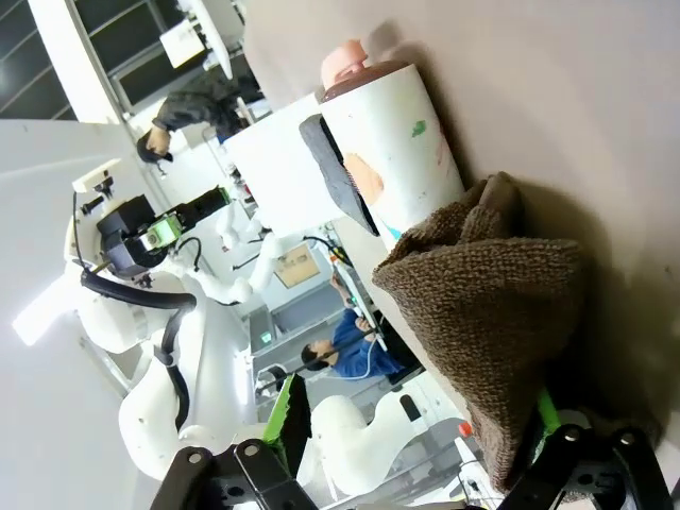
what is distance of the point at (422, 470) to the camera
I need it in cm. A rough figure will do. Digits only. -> 317
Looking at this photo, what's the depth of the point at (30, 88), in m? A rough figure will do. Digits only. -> 3.99
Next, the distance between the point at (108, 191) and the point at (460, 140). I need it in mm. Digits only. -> 421
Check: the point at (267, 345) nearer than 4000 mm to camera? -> No
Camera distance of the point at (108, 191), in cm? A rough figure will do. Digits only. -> 41
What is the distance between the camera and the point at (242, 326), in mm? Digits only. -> 6039
